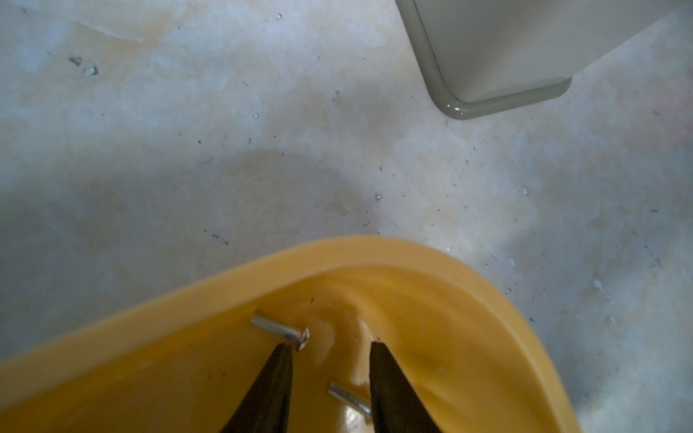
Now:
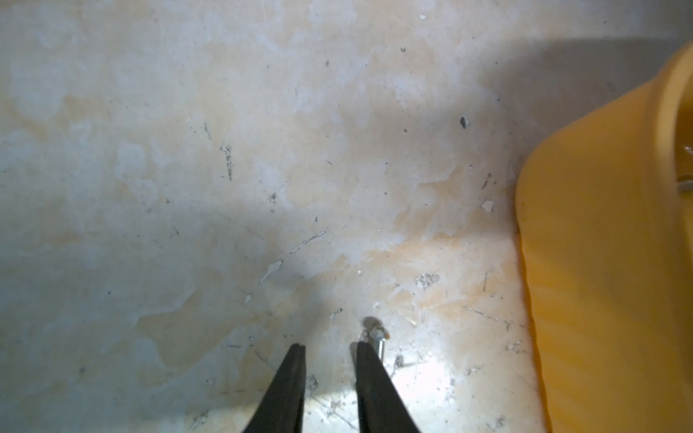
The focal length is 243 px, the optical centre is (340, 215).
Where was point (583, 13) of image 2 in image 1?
[138, 135]
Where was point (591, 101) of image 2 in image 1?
[160, 279]
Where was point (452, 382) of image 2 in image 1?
out of view
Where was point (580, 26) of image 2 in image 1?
[134, 156]
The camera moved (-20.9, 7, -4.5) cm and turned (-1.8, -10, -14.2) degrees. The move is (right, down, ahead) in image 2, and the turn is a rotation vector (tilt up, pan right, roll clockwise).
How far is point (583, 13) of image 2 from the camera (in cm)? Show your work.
In image 1: (138, 135)
Lens distortion: small, but non-square pixels can throw off triangulation
Depth by eye ≈ 15.4 cm
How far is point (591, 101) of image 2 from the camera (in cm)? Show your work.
In image 1: (160, 279)
Lens distortion: small
With the camera's turn undone = (160, 279) rotated by (1.8, 10, 14.2) degrees = (211, 229)
Shift in x = 211 − 591 = -380 px
Pixels from centre = 211 − 340 = -129 px
Depth = (focal length × move right − pixels from centre × move ahead) / shift = (243 × (-20.9) − (-129) × (-4.5)) / (-380) = (-5078.7 − 580.5) / (-380) = -5659.2 / (-380) = 14.9 cm
